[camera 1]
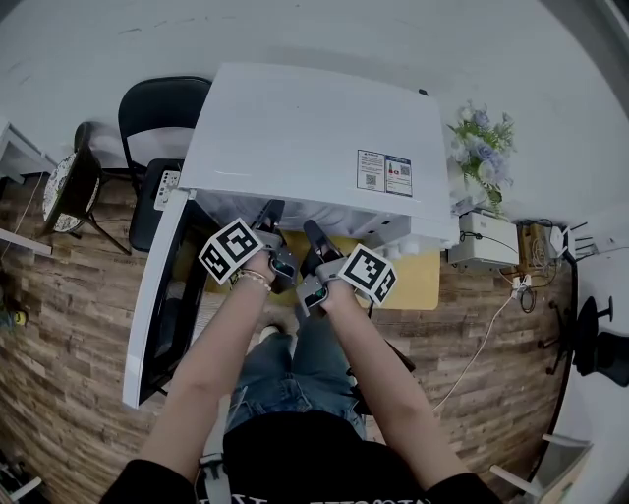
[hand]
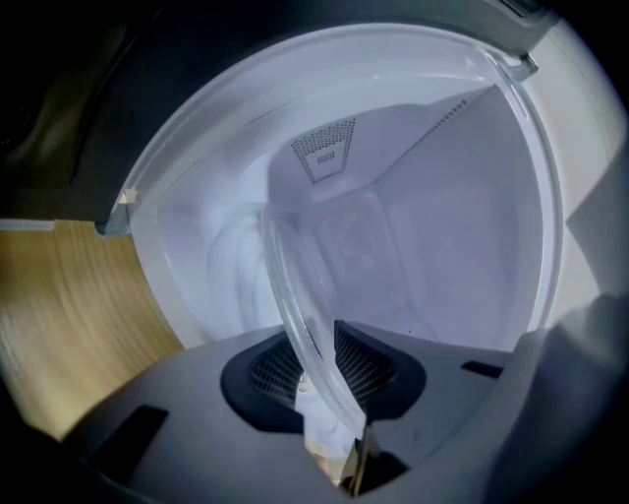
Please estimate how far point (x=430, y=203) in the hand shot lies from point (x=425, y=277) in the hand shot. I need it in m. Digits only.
0.131
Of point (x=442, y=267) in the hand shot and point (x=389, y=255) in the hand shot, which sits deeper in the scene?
point (x=389, y=255) in the hand shot
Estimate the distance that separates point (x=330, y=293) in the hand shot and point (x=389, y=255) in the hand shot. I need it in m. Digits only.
0.151
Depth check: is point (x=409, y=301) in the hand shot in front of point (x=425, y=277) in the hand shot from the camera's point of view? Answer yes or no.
No
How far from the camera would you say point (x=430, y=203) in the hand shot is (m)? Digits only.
0.161
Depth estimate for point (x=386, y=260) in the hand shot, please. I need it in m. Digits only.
0.303
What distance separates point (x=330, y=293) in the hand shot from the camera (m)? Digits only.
0.320
